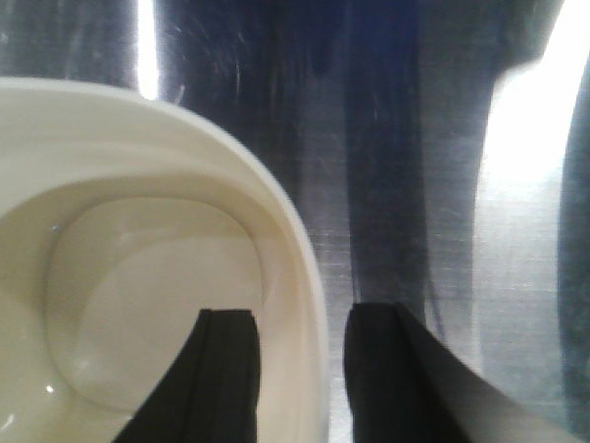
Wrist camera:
The depth of the spot at (271,228) is 178 millimeters.
For the spot at (587,157) versus the spot at (369,319), closer to the camera is the spot at (369,319).
The Euclidean distance from the spot at (576,72) to the spot at (373,257) measures 122 millimeters.
The picture puts the spot at (373,257) at a depth of 207 millimeters.
The camera sees the spot at (209,346) at a depth of 91 millimeters.
The range from the camera to the spot at (576,72) is 213 millimeters.
From the viewpoint of this photo, the spot at (319,172) is 207 millimeters away.
